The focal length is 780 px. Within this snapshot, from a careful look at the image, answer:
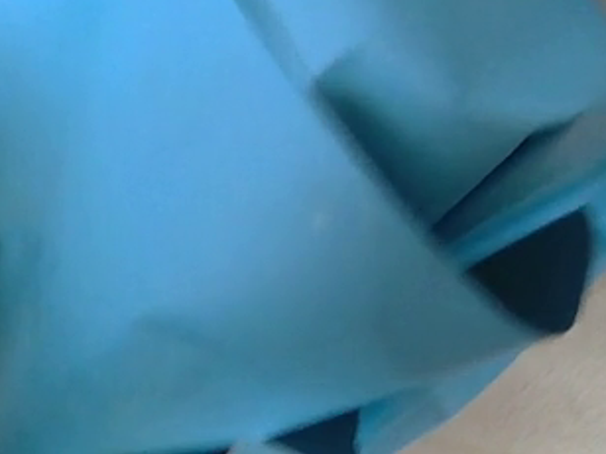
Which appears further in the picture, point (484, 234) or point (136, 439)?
point (136, 439)

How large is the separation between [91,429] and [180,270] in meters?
0.041

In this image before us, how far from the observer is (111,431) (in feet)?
0.438

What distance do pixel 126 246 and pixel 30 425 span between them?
50 mm

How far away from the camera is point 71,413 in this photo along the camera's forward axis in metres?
0.137

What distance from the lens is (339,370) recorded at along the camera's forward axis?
0.110 meters

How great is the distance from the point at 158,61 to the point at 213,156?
17mm

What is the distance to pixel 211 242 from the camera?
110 mm

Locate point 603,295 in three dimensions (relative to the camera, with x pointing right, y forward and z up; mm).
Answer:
(55, 143, -13)

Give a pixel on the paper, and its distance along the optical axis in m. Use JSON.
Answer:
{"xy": [197, 105], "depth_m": 0.108}

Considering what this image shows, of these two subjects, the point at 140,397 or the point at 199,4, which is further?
the point at 140,397

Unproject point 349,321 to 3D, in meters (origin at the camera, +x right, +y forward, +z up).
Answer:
(0.006, 0.104, -0.013)

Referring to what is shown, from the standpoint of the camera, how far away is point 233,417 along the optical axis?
0.122 metres

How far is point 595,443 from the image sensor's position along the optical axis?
14.7cm

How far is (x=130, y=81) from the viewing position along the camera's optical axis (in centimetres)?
11.6

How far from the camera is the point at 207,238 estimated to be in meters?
0.110
